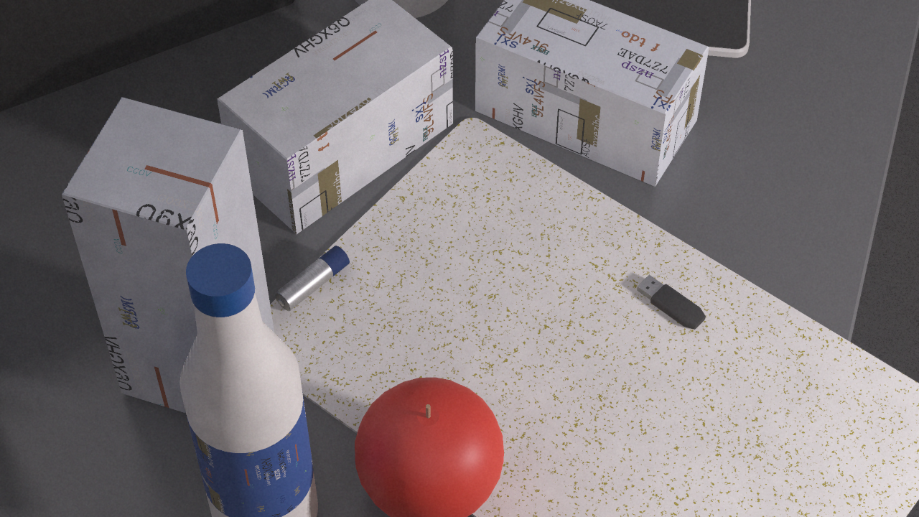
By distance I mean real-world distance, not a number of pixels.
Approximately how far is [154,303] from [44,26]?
0.240 meters

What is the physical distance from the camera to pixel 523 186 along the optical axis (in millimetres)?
1111

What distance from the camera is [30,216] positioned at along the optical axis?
1.100m

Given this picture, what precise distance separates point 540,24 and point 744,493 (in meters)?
0.326

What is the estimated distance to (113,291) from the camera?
92.6 centimetres

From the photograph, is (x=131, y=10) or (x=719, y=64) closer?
(x=131, y=10)

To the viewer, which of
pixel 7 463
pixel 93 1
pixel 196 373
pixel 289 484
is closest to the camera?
pixel 196 373

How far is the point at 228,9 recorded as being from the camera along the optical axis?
3.840 ft

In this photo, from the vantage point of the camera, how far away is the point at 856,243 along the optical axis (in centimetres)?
108.7

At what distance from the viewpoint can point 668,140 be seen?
109.1cm

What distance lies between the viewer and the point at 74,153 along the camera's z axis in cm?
113.1

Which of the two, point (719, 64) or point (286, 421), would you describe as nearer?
point (286, 421)

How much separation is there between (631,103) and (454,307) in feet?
0.547

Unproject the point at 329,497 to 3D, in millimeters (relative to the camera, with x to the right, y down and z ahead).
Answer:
(-74, 136, 981)

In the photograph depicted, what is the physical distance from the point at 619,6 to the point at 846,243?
0.239 meters

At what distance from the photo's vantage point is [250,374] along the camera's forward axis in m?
0.832

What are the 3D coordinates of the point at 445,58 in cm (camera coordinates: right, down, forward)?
(-0.9, -12.6, 108.8)
